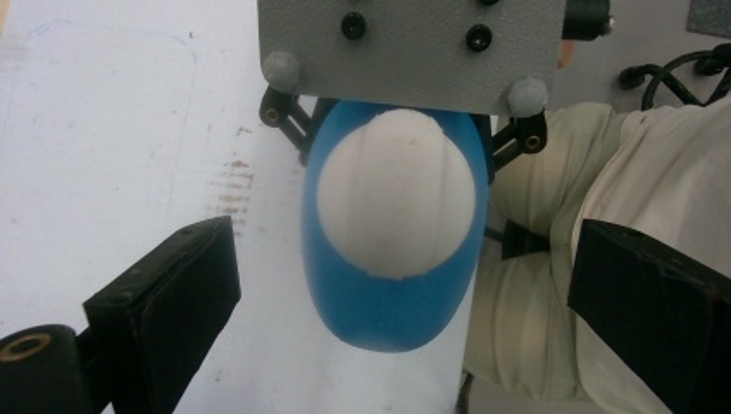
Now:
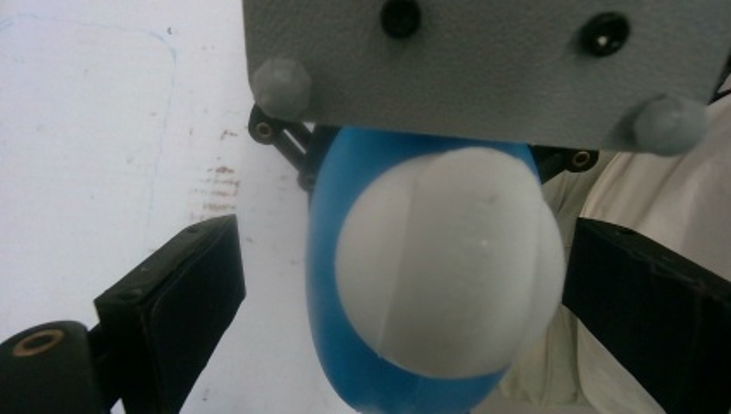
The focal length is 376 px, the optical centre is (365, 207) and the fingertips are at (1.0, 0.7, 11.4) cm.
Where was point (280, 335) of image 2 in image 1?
[289, 322]
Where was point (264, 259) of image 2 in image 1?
[276, 249]
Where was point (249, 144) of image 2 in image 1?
[262, 140]
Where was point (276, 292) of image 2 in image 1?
[286, 280]
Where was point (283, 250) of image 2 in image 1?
[292, 240]
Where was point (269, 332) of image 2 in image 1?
[279, 318]
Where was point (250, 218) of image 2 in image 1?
[262, 209]
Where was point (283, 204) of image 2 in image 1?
[293, 196]
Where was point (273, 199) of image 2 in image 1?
[284, 191]
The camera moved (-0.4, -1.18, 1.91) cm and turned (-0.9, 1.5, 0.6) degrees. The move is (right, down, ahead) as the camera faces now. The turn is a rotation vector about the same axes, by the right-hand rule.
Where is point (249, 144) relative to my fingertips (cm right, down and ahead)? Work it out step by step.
Match in image 1: (262, 140)
Lens distortion: small
With the camera's turn undone = (262, 140) rotated by (0.9, -1.5, -0.6) degrees = (250, 135)
Disparity in y = 135 - 144 = -9 px, too small to triangulate
Depth ~ 33.9 cm
Right of the camera = (x - centre x) * depth / focal length = (249 - 365) * 33.9 / 376 = -10.5 cm
Down from the camera = (y - centre y) * depth / focal length = (144 - 207) * 33.9 / 376 = -5.7 cm
From the fingertips = (right, down, depth) - fingertips = (-10.5, -5.7, 33.9) - (1.0, 0.7, 11.4) = (-11.5, -6.4, 22.5) cm
Would the fingertips close on that exact spot? no
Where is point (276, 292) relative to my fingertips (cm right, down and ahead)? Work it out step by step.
Match in image 1: (286, 280)
Lens distortion: small
With the camera's turn undone = (286, 280) rotated by (0.9, -1.5, -0.6) degrees = (277, 275)
Disparity in y = 275 - 292 = -17 px
Pixels from centre = 275 - 207 = 68 px
Depth = (focal length * move down - pixels from centre * move ahead) / disparity = (376 * (-1.18) - 68 * 1.91) / (-17) = (-443.68 - 129.88) / (-17) = -573.56 / (-17) = 33.7 cm
Right of the camera = (x - centre x) * depth / focal length = (276 - 365) * 33.7 / 376 = -8.0 cm
Down from the camera = (y - centre y) * depth / focal length = (292 - 207) * 33.7 / 376 = 7.6 cm
From the fingertips = (right, down, depth) - fingertips = (-8.0, 7.6, 33.7) - (1.0, 0.7, 11.4) = (-9.0, 6.9, 22.3) cm
Would the fingertips close on that exact spot? no
